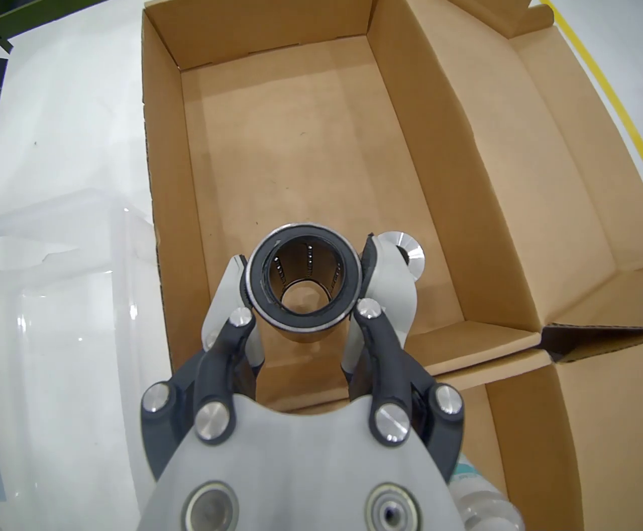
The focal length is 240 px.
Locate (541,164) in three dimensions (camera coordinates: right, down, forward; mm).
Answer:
(188, -76, 181)

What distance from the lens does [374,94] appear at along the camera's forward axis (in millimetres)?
231

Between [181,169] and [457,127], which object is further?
[181,169]

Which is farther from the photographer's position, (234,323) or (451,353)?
(451,353)

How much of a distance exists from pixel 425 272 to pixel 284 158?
0.531ft

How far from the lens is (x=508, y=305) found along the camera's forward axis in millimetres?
148

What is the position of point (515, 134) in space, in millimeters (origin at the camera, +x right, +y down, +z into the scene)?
(159, -96, 174)

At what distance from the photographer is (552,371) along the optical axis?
12.7cm

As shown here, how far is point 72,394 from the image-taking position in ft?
0.629

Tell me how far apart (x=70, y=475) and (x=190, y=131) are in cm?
32.5

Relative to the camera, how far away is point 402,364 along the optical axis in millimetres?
72

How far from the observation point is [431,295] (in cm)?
19.7

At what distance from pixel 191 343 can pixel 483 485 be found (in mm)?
174

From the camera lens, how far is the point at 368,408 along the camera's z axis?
0.200 ft

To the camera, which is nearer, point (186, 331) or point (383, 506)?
point (383, 506)

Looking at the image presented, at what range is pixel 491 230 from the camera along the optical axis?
15.1 cm

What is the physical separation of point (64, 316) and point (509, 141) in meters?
0.395

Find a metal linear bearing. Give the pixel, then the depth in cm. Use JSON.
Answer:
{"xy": [305, 326], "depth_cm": 10.0}
